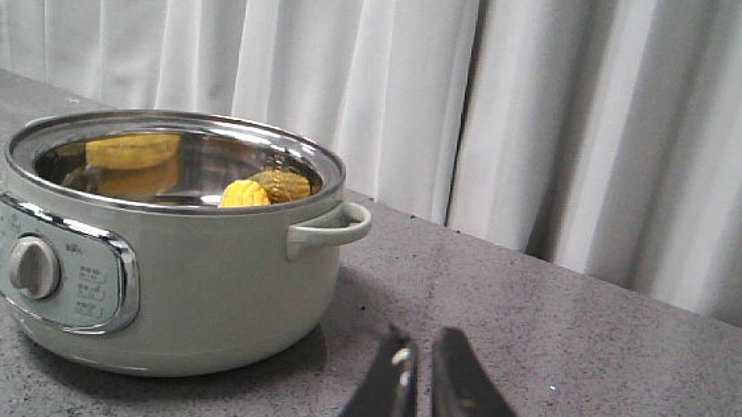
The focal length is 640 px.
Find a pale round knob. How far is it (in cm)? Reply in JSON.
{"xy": [32, 264], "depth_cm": 40.8}
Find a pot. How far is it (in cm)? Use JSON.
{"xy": [126, 271], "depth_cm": 39.9}
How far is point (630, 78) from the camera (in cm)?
69.6
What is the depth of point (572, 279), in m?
0.732
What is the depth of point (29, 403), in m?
0.409
